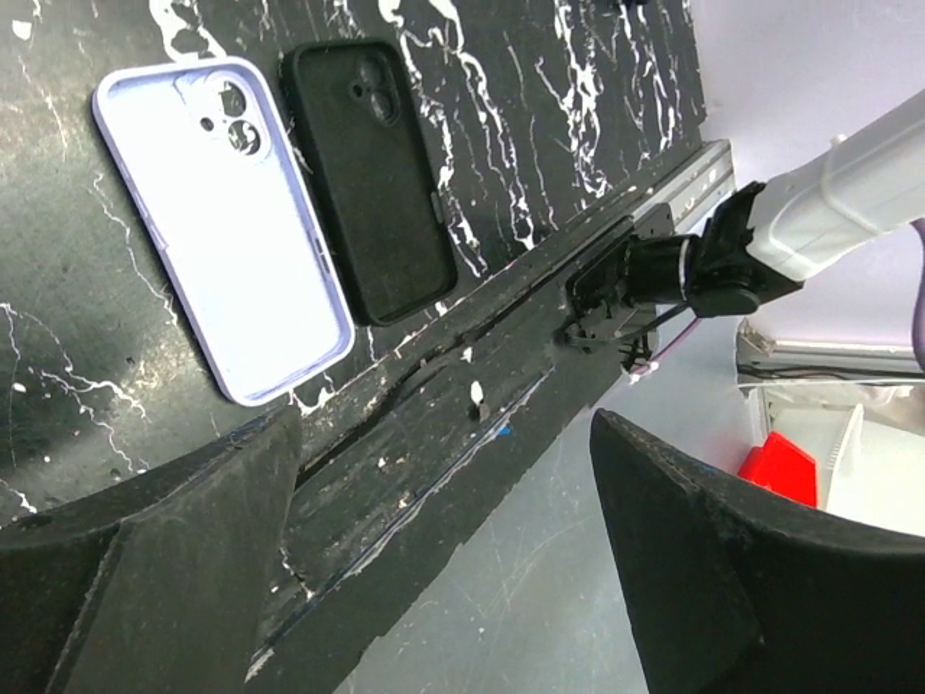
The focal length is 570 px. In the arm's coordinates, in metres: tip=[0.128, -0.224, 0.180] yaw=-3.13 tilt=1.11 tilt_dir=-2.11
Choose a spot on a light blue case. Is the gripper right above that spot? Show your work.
Light blue case: at (194, 133)
Spot straight below the gripper: (195, 388)
Offset right in the picture ~ -0.005 m
Offset up in the picture ~ 0.113 m
Picture right, in the arm's axes = (cos(yaw), sin(yaw)) = (cos(-3.13), sin(-3.13)) = (-1.000, -0.012)
Picture up, in the arm's axes = (-sin(yaw), cos(yaw)) = (0.012, -1.000)
Move = offset right * picture right + offset up * picture up = -0.005 * (-1.000, -0.012) + 0.113 * (0.012, -1.000) = (0.006, -0.113) m
Goal = tip + move = (0.128, -0.224) + (0.006, -0.113) = (0.134, -0.337) m
Length of the move = sqrt(0.006**2 + (-0.113)**2) = 0.113 m
Lined up (within 0.02 m)? 0.113 >= 0.02, so no
